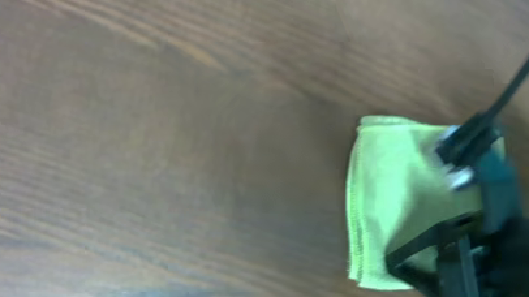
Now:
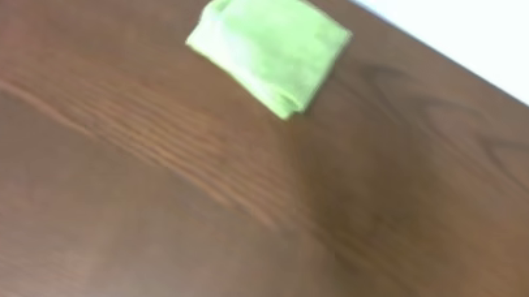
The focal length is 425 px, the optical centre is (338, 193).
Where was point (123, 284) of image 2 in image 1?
[28, 154]
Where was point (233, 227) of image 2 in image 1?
[165, 71]
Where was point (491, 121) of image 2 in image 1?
out of view
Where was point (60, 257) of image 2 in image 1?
out of view
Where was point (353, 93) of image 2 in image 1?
out of view
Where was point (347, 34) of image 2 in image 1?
out of view
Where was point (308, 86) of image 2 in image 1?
out of view
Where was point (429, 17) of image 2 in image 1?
out of view
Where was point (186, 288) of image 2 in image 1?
[117, 149]
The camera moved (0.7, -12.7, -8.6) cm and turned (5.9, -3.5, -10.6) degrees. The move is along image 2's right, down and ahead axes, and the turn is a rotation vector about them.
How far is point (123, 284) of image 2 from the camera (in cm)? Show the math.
Same point in image 1: (28, 154)
Lens distortion: small
With the camera's turn undone = (28, 154) rotated by (-5.9, 3.5, 10.6) degrees = (77, 147)
Parallax in y = 147 - 284 = -137 px
Pixels from centre = 147 - 193 = -46 px
Depth = (focal length * move down - pixels from centre * move ahead) / parallax = (425 * (-12.7) - (-46) * (-8.6)) / (-137) = (-5397.5 - 395.6) / (-137) = -5793.1 / (-137) = 42.3 cm
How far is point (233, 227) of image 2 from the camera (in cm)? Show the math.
Same point in image 1: (165, 71)
Lens distortion: small
With the camera's turn undone = (165, 71) rotated by (-5.9, 3.5, 10.6) degrees = (219, 93)
Parallax in y = 93 - 227 = -134 px
Pixels from centre = 93 - 193 = -100 px
Depth = (focal length * move down - pixels from centre * move ahead) / parallax = (425 * (-12.7) - (-100) * (-8.6)) / (-134) = (-5397.5 - 860) / (-134) = -6257.5 / (-134) = 46.7 cm
